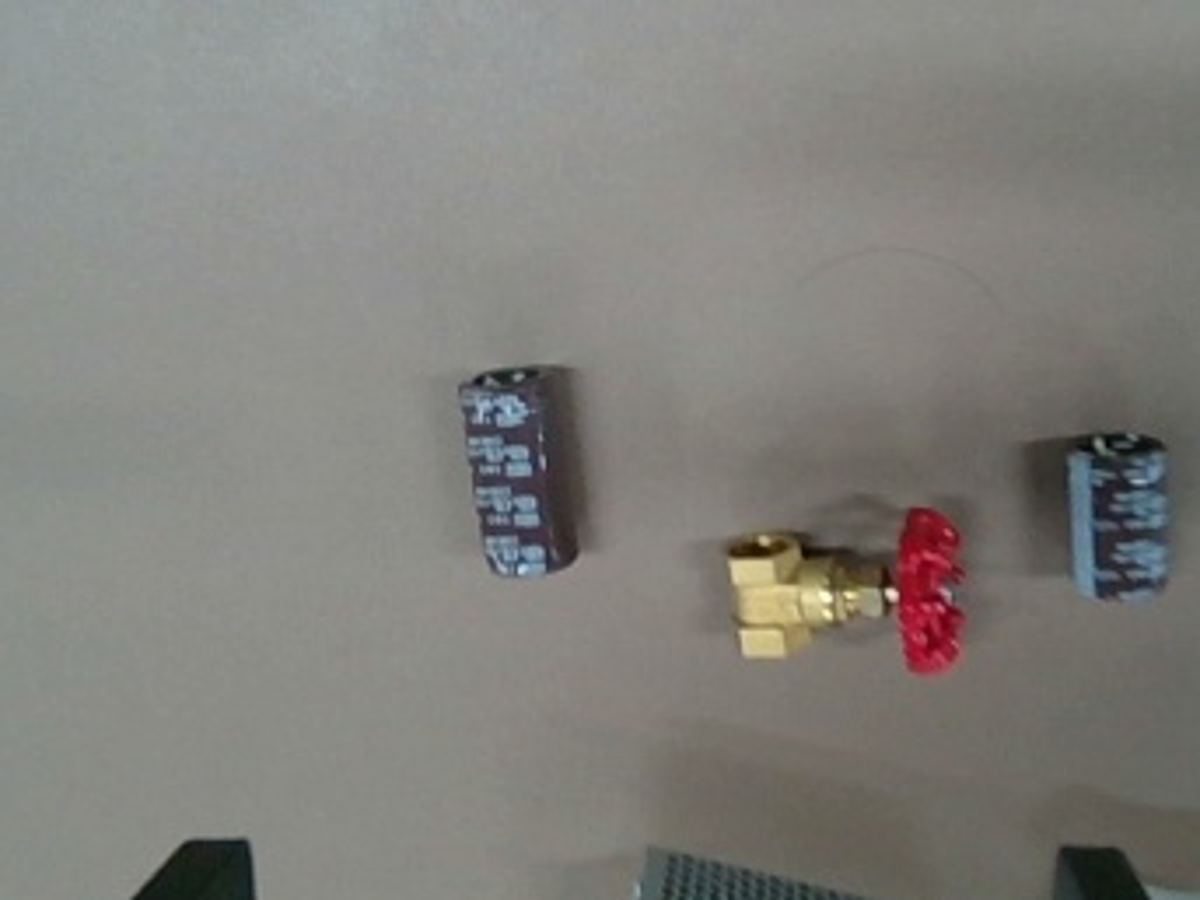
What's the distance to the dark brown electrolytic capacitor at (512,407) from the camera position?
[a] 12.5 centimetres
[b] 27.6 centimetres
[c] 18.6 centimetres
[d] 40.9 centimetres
d
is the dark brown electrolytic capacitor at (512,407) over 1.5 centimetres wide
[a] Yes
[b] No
a
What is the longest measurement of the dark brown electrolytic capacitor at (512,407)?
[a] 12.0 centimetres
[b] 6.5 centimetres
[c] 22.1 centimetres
b
